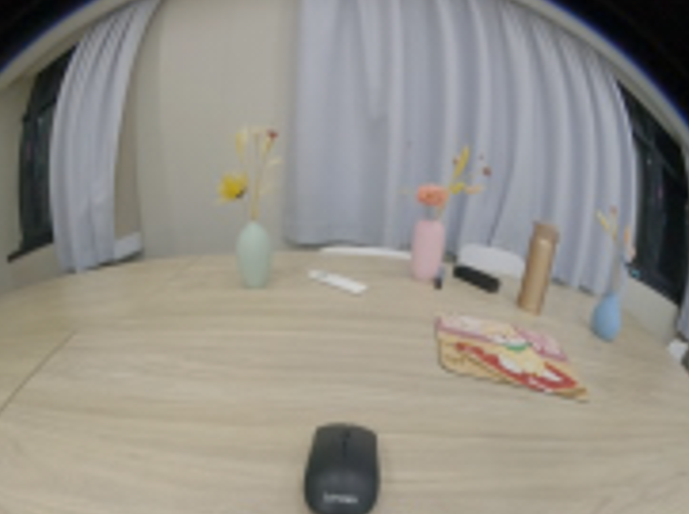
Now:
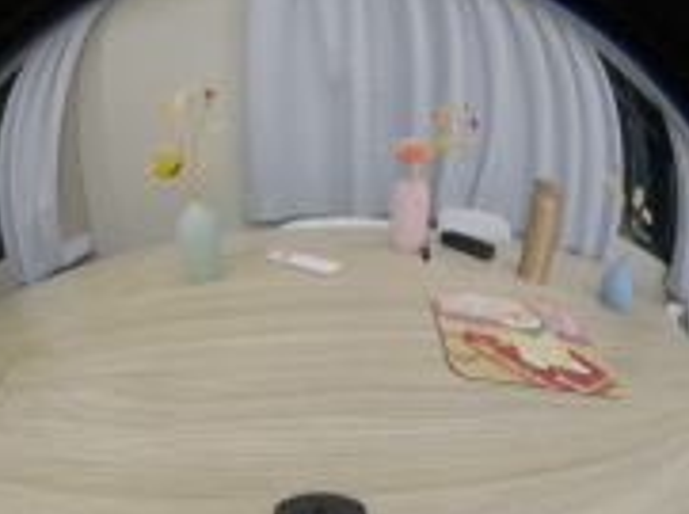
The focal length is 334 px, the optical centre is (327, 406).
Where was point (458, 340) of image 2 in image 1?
[451, 348]
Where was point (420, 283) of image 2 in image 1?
[430, 306]
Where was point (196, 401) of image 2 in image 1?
[252, 368]
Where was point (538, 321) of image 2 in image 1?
[523, 340]
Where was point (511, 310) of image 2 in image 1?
[501, 330]
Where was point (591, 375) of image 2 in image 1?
[562, 382]
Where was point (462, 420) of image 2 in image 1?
[444, 398]
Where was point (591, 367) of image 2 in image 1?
[563, 377]
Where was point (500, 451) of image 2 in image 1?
[470, 419]
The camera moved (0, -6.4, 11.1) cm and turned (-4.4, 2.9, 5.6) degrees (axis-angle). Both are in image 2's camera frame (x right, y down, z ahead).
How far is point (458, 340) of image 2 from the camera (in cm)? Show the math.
Same point in image 1: (451, 348)
Lens distortion: too large to triangulate
Estimated depth ≈ 35.5 cm
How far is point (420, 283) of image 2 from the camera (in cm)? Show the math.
Same point in image 1: (430, 306)
Lens distortion: too large to triangulate
Estimated depth ≈ 47.7 cm
